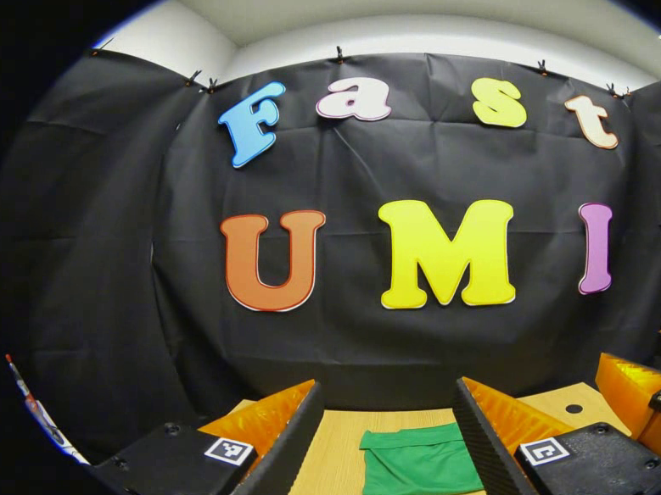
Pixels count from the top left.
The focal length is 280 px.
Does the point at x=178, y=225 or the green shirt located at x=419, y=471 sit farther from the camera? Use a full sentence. Between the green shirt located at x=419, y=471 and the point at x=178, y=225, the one that lies farther from the camera is the point at x=178, y=225.
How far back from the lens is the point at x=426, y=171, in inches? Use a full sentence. Seen from the camera, the point at x=426, y=171 lies at a depth of 24.6 in.
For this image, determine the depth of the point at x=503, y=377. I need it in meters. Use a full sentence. The distance from the camera to the point at x=503, y=377 is 0.498 m.
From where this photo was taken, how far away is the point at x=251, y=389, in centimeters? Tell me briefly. The point at x=251, y=389 sits 67.7 cm from the camera.
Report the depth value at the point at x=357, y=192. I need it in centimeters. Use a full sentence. The point at x=357, y=192 appears at a camera distance of 66.8 cm.
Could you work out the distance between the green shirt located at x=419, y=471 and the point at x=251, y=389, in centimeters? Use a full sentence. The straight-line distance between the green shirt located at x=419, y=471 and the point at x=251, y=389 is 53.5 cm.
